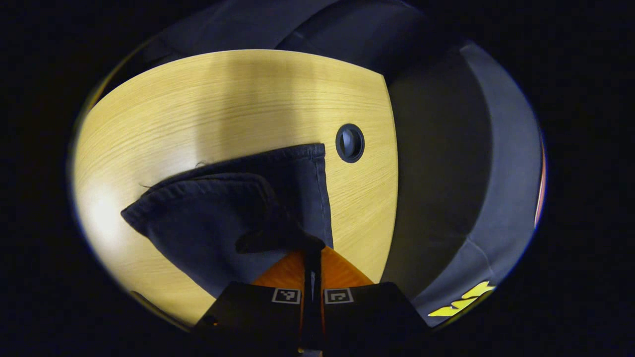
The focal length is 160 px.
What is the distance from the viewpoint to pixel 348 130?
0.23m

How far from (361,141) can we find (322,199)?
0.12m

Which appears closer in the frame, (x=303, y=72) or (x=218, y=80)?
(x=218, y=80)

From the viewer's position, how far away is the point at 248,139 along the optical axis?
0.482 feet

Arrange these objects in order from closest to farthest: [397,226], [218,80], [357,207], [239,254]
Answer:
[218,80] → [239,254] → [357,207] → [397,226]

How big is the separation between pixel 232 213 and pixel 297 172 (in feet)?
0.29

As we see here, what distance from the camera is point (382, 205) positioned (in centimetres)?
32.8

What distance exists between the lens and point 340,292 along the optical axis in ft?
0.20

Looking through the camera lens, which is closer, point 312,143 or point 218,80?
point 218,80

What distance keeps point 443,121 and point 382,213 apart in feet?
0.85

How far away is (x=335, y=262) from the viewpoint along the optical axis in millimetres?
107

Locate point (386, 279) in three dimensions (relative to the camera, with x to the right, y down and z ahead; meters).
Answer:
(0.277, 0.445, 0.474)

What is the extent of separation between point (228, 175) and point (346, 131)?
176 mm

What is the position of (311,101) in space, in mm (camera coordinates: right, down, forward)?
(-7, -116, 179)

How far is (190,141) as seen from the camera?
0.11 metres

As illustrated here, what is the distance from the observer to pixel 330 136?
20.9 centimetres

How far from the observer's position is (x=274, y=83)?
0.480ft

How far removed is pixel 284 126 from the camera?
0.17m

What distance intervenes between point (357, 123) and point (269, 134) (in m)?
0.15

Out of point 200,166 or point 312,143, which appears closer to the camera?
point 200,166

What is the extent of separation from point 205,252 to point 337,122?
251 mm

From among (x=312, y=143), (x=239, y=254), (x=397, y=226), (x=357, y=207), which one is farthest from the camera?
(x=397, y=226)

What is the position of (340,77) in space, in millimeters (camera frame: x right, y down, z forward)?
(37, -185, 196)
